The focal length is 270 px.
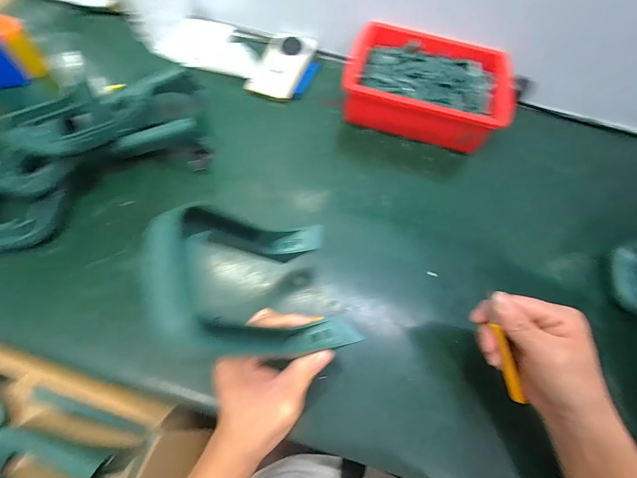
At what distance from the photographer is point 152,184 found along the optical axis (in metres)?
0.44

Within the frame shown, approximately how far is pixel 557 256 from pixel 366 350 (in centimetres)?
32.2

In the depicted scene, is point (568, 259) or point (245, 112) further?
point (245, 112)

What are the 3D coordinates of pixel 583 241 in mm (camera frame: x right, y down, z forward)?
(395, 4, 408)

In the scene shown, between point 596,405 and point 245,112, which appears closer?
point 596,405

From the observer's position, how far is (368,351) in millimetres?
329

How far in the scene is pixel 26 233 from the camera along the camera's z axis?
1.118ft

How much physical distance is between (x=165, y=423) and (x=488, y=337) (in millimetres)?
342

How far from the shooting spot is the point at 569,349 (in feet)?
0.73

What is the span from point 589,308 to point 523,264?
93 mm

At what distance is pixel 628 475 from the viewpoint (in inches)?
8.37

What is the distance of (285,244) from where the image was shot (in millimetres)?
288

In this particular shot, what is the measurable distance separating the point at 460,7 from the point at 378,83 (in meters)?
1.17

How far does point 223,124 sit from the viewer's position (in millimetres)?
483

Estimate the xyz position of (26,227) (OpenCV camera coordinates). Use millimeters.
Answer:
(-363, -15, 340)

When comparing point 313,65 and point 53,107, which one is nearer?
point 53,107

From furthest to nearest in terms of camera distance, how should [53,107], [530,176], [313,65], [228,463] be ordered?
[313,65] > [530,176] > [53,107] > [228,463]

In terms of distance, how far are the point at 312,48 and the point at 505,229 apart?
472 millimetres

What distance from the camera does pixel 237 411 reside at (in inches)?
8.40

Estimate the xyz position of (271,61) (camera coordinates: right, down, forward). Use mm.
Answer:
(-87, -328, 505)

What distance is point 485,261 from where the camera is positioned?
43.5 centimetres

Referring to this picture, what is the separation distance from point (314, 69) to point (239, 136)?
189 millimetres

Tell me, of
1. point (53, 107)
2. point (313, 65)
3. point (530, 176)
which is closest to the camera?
point (53, 107)
